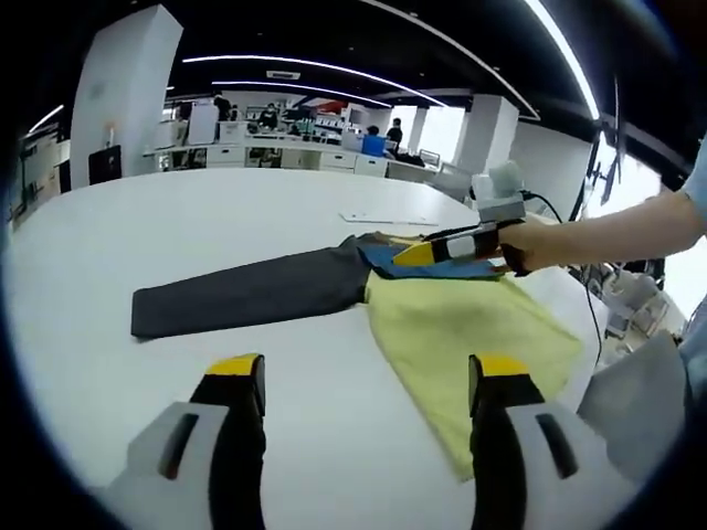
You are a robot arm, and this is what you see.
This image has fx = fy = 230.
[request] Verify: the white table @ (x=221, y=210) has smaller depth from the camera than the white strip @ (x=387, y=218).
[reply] yes
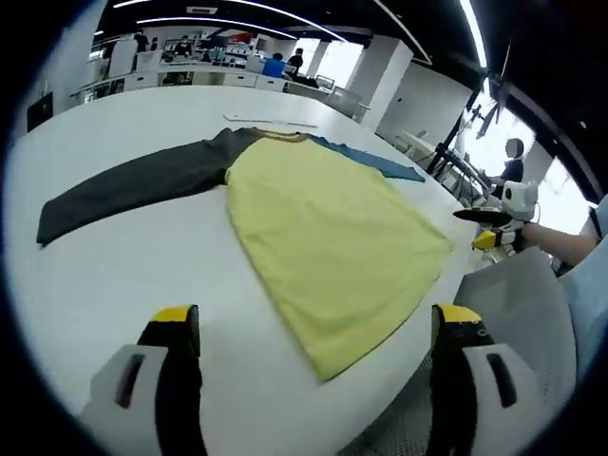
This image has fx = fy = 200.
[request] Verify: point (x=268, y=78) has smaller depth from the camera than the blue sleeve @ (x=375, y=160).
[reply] no
